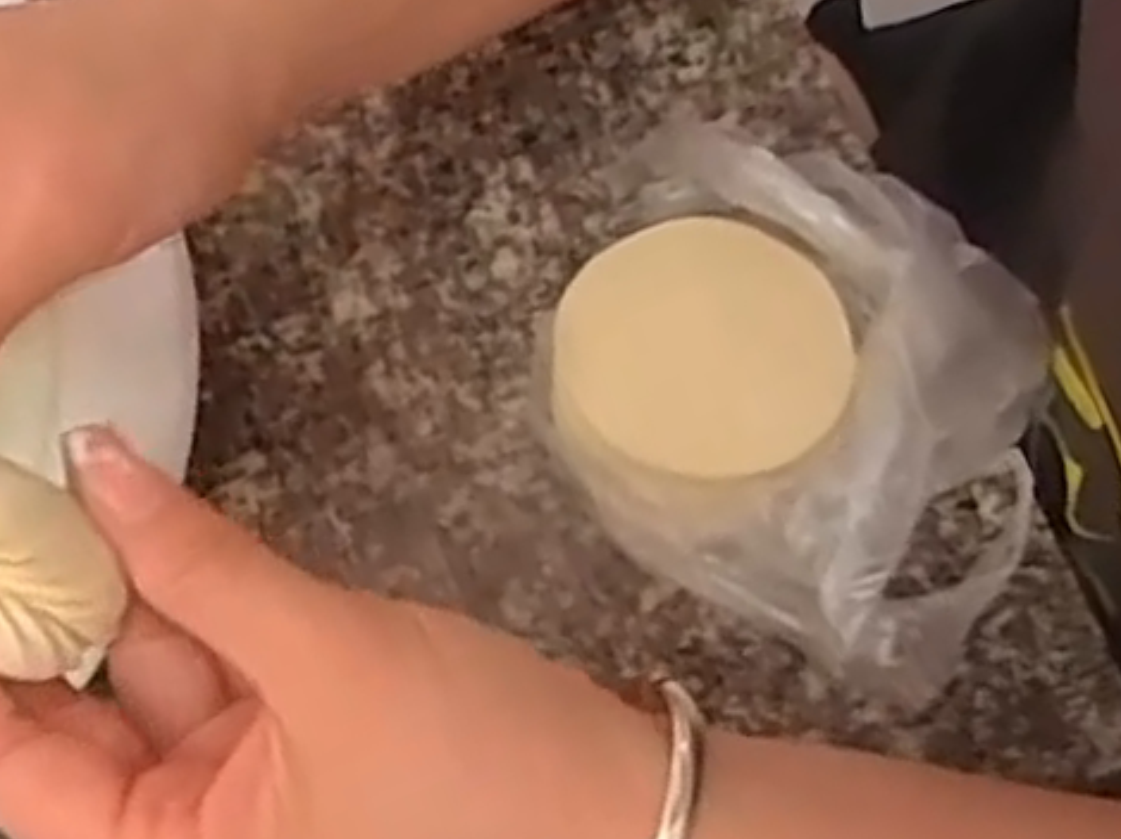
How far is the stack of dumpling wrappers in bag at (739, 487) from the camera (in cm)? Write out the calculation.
Opposite edges: (566, 286), (1025, 553)
Physical size: about 12.5 cm
Size in pixels = sqrt((1025 - 566)^2 + (553 - 286)^2) = 531 px
Focal length: about 1530 px
Depth = focal length * physical size / size in pixels = 1530 * 12.5 / 531 = 36.0 cm
